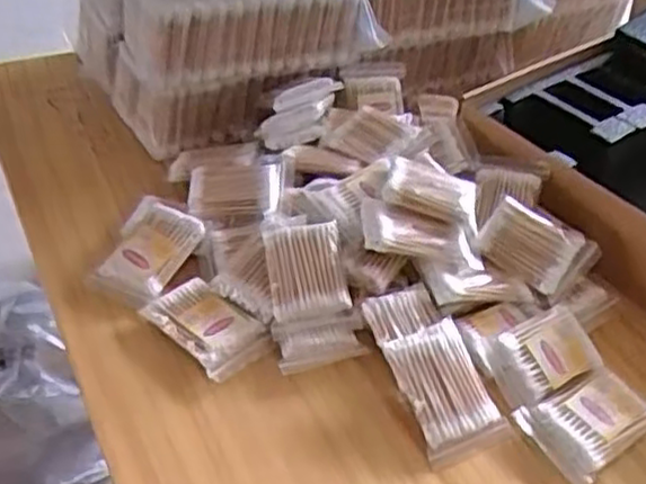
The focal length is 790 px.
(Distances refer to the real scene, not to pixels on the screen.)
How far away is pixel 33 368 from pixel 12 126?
0.334 metres

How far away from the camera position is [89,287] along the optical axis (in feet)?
2.063

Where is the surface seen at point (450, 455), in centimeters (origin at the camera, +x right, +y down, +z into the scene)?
(8.6, 14.5, 53.6)

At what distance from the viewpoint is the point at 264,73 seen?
767 mm

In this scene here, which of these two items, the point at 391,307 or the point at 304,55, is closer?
the point at 391,307

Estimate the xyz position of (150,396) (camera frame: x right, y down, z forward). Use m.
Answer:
(-0.120, 0.108, 0.558)

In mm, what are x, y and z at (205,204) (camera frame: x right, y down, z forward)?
(-101, -33, 689)

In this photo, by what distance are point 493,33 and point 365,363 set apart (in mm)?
470

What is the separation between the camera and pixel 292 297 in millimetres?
611

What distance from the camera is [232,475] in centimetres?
52.2

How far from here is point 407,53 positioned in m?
0.852

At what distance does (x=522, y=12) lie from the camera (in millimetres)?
881

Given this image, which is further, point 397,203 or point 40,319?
point 40,319

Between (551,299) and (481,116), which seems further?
(481,116)

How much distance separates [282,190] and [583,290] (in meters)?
0.273

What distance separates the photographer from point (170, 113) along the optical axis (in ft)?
2.573

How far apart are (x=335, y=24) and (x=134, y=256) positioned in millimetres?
311

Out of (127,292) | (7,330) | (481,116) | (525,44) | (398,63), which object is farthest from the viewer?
(7,330)

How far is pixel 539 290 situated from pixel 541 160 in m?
0.126

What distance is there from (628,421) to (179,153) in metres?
0.470

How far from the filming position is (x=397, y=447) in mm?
539

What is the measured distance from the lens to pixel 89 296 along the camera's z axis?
628mm

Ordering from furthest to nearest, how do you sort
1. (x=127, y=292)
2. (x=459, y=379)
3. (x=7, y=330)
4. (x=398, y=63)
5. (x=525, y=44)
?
(x=7, y=330), (x=525, y=44), (x=398, y=63), (x=127, y=292), (x=459, y=379)
